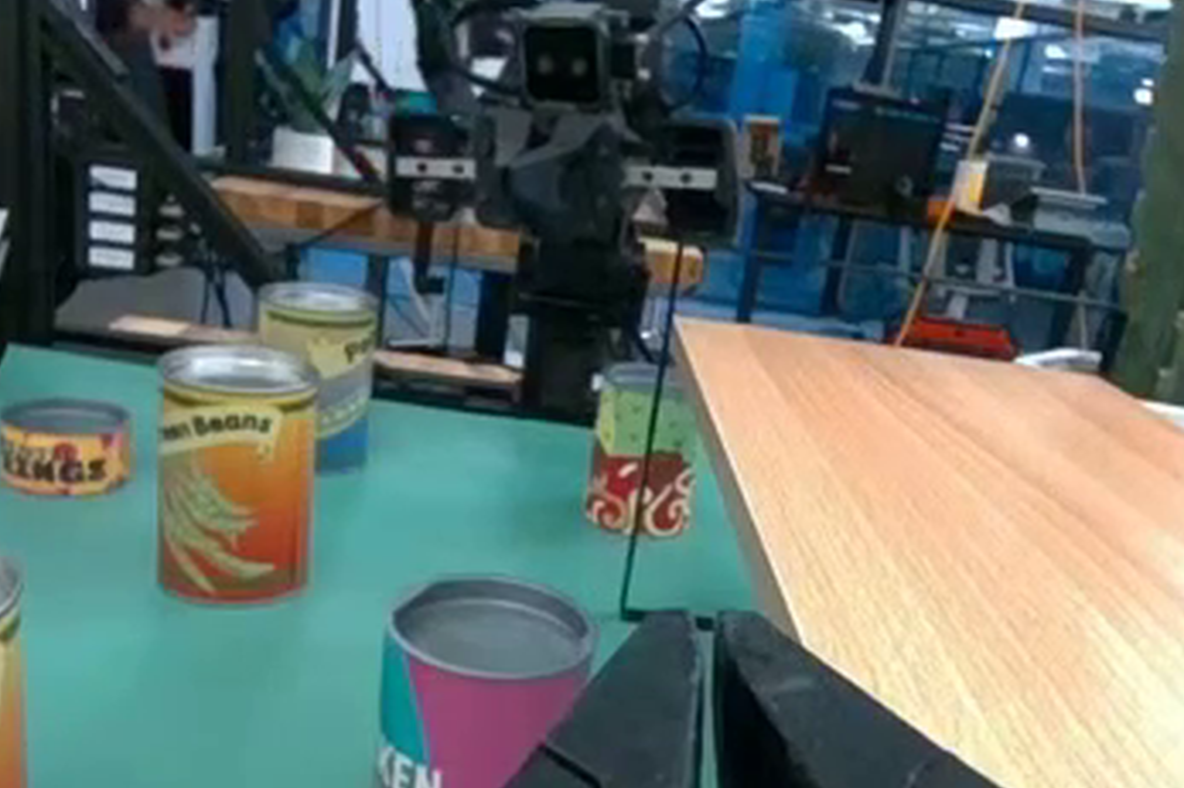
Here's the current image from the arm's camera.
Q: To set a cup down as far from the orange can located at x=237, y=421 as possible, which side of the image should it go on, right or left?
A: right
Q: The orange can located at x=237, y=421 sits toward which compass direction, west or east, if this photo was taken with the camera level and looking north?
A: west
